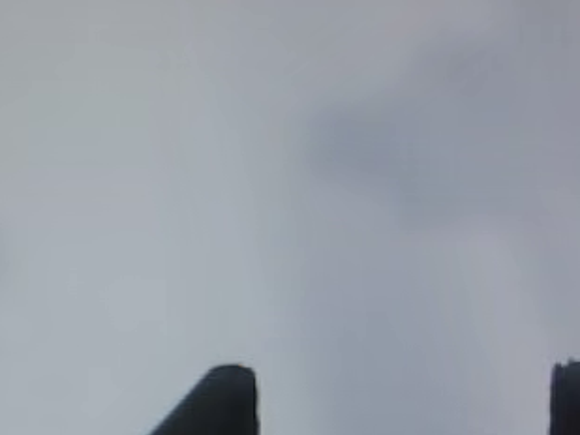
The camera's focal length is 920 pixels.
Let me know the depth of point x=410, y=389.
About 0.332 m.
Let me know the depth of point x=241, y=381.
About 0.116 m.
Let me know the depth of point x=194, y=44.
About 0.344 m.
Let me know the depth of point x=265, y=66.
About 0.345 m.
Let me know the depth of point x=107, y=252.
About 0.332 m.
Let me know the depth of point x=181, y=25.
About 0.345 m.
